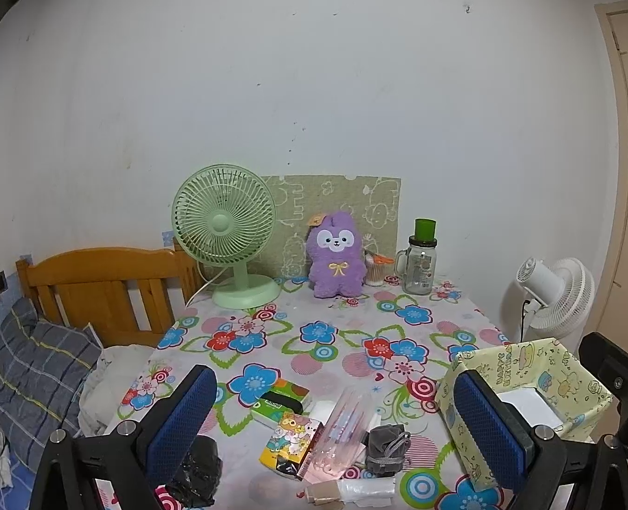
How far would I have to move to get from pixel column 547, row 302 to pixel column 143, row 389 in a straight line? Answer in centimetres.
Close to 105.2cm.
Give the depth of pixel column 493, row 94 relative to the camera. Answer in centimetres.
Approximately 64.9cm.
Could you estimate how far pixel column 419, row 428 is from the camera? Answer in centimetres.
Roughly 30.3cm.
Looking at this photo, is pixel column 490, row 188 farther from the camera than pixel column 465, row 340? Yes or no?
yes
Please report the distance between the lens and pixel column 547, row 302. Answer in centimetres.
Pixel column 547, row 302 sits about 66.3cm away.
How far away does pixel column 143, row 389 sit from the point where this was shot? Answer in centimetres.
It's roughly 36.8cm from the lens.
